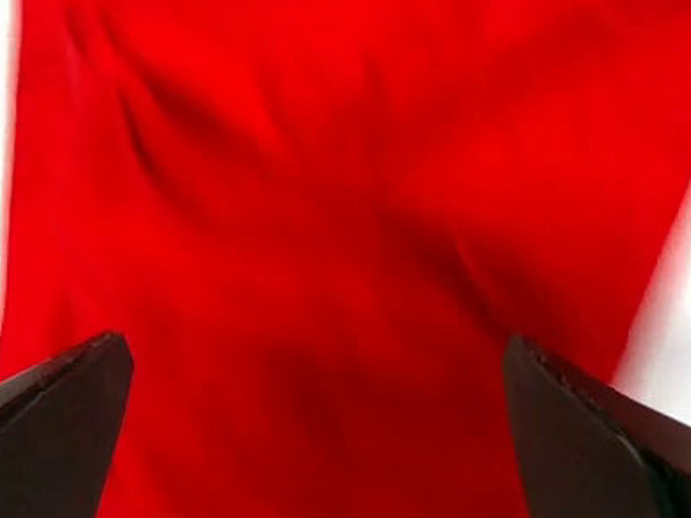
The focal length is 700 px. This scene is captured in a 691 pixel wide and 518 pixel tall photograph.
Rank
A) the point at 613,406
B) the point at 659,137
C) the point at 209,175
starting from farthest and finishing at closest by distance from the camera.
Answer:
the point at 209,175, the point at 659,137, the point at 613,406

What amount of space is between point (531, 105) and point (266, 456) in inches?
5.90

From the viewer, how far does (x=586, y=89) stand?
0.708 ft

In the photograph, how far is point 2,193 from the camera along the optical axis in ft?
0.860

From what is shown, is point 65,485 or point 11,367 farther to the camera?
point 11,367

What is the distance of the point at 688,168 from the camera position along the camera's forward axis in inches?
8.50

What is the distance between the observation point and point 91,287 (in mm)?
252

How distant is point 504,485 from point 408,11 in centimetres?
15.9

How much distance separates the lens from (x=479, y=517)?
0.237m

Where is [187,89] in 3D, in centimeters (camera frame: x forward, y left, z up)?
(23.9, 5.4, 5.8)

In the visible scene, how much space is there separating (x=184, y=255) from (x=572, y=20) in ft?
0.483

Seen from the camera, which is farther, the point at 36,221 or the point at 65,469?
the point at 36,221

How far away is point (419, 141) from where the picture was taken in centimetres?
22.6

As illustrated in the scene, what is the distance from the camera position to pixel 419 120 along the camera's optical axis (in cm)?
22.5

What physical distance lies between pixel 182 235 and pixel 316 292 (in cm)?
5.1

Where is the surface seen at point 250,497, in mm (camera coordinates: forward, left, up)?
(252, 35, -87)

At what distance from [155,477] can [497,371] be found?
132mm

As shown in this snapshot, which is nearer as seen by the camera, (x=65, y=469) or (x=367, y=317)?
(x=65, y=469)

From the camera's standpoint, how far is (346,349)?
0.237m

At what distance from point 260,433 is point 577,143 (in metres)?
0.145

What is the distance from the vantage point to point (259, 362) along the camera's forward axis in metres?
0.244

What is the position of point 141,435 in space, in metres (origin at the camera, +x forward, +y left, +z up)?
(0.256, 0.075, -0.065)

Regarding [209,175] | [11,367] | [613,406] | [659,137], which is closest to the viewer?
[613,406]
